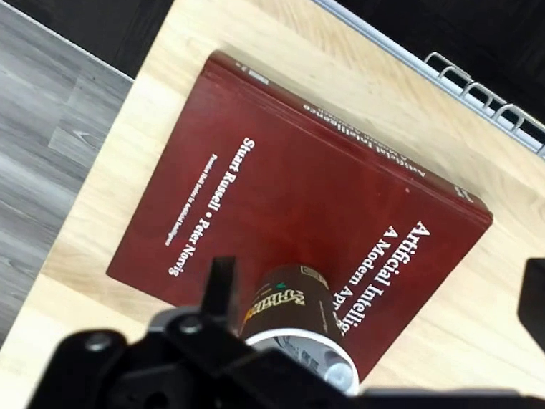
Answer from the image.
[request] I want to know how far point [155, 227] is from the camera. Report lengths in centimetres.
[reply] 41.2 centimetres.
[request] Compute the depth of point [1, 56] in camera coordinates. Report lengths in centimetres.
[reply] 128.5 centimetres.
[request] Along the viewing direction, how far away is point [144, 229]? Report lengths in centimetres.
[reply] 41.4 centimetres.
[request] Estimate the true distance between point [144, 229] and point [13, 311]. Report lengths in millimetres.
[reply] 1389 millimetres.
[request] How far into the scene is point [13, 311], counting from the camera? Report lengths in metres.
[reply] 1.588 metres.
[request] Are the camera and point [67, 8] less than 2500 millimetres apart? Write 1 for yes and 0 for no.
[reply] 1
